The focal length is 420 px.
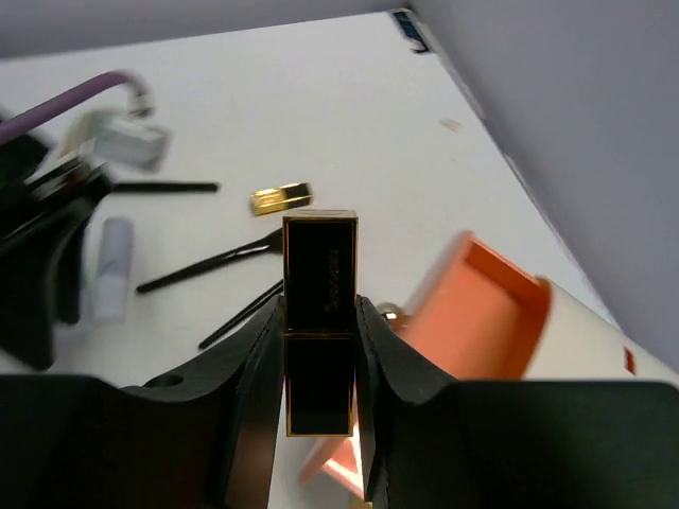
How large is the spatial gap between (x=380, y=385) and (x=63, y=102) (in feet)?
0.685

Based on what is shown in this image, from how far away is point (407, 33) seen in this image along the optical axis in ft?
2.343

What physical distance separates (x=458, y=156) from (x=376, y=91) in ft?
0.540

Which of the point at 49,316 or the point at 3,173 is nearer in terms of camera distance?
the point at 3,173

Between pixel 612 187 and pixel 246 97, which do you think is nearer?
pixel 612 187

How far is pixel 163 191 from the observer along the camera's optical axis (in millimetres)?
517

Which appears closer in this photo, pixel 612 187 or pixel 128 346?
pixel 128 346

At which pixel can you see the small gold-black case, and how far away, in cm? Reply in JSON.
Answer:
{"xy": [318, 318], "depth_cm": 13.4}

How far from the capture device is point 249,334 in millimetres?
105

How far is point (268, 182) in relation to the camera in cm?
54.6

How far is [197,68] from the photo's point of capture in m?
0.614

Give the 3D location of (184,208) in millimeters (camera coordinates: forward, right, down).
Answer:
(512, -193, -65)

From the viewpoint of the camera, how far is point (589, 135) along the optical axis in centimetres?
51.9

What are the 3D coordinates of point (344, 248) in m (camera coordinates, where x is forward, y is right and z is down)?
(0.130, 0.001, -0.004)

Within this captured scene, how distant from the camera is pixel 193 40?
637 millimetres

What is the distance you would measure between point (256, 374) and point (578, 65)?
58.7 centimetres

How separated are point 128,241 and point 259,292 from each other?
0.515 ft

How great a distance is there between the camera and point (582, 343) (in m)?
0.242
